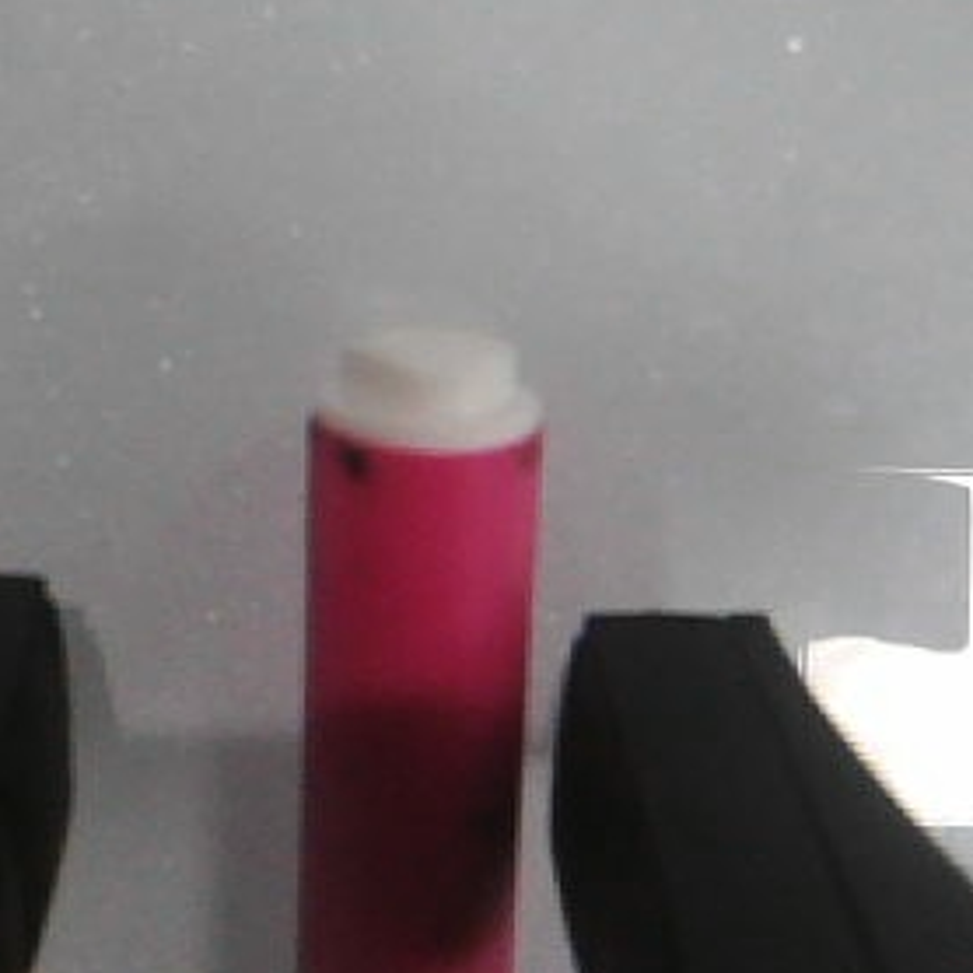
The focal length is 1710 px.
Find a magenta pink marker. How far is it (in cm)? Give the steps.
Pixel: (421, 761)
Edges: (302, 785), (523, 789)
Size in pixels = √((523 − 302)² + (789 − 785)²) = 221 px
Real size ≈ 1.5 cm
Distance = focal length × real size / size in pixels = 1710 × 1.5 / 221 = 11.6 cm
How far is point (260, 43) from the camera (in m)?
0.116
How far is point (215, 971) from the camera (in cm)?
12.9
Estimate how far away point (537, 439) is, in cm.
11.1
